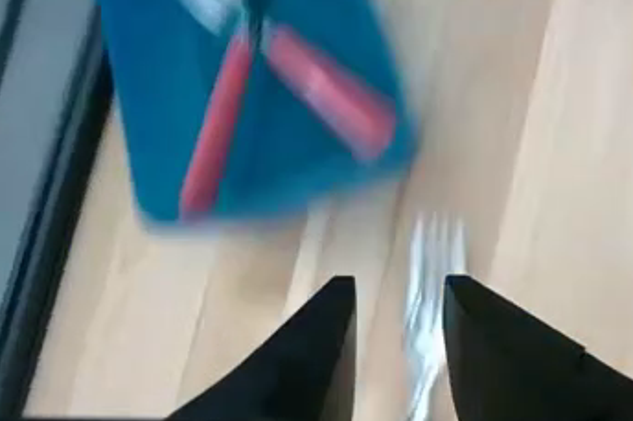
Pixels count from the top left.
<question>How far is the handle seen at (346,103) from me, looking through this camera?</question>
<answer>27 centimetres.</answer>
<question>Hey, how wide's the handle seen at (346,103)?</question>
<answer>2 centimetres.</answer>
